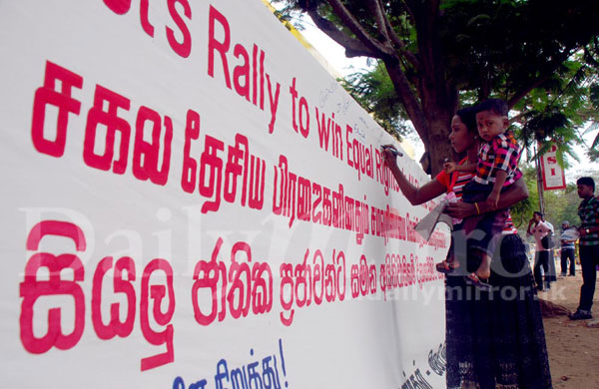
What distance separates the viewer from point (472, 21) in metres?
5.00

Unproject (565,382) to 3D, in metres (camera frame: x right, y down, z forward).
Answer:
(2.04, 1.44, 3.57)

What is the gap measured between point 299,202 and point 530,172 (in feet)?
64.4

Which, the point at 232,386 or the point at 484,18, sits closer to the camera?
the point at 232,386

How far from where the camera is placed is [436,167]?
19.1 ft

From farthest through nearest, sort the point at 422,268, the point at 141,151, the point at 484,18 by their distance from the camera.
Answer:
the point at 484,18, the point at 422,268, the point at 141,151

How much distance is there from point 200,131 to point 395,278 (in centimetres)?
198

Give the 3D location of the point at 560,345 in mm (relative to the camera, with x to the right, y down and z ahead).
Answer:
(2741, 1588, 4883)

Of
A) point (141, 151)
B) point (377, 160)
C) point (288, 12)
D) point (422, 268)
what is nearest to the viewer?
point (141, 151)

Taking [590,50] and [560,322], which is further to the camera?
[560,322]

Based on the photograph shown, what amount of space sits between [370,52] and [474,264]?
414 cm

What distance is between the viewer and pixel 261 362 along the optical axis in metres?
1.42

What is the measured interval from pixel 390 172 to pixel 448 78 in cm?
358

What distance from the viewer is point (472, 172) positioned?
2316 mm

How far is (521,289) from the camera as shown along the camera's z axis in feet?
7.16

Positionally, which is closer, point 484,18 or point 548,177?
point 484,18

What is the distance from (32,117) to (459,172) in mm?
2039

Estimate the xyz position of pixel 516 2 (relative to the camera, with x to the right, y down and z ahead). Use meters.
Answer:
(2.32, -2.05, 4.97)

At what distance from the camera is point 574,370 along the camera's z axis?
155 inches

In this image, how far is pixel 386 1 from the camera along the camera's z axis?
7.09m

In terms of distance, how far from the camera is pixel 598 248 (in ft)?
18.6

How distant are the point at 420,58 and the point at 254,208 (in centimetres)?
528

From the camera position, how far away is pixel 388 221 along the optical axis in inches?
116
